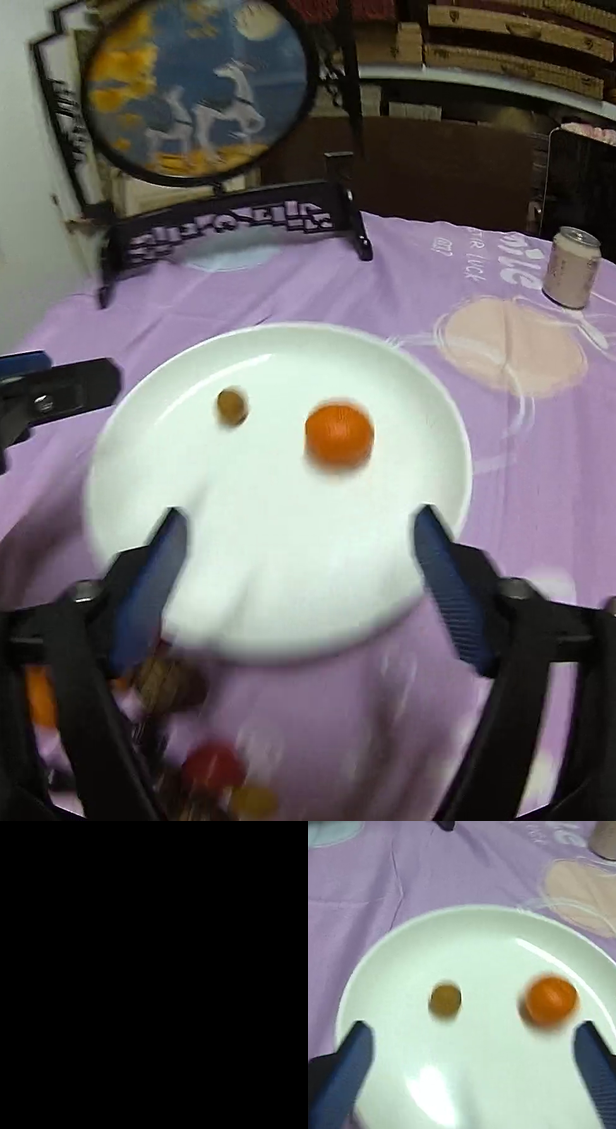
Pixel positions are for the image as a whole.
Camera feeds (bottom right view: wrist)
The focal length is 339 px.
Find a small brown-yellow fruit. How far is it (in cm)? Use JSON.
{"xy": [446, 1000], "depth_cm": 25.2}
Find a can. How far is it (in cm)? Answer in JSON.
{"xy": [612, 838], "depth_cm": 50.0}
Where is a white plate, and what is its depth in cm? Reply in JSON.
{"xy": [604, 967], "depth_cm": 30.5}
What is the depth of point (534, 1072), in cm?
24.4
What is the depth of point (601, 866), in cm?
49.9
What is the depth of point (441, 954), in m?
0.298
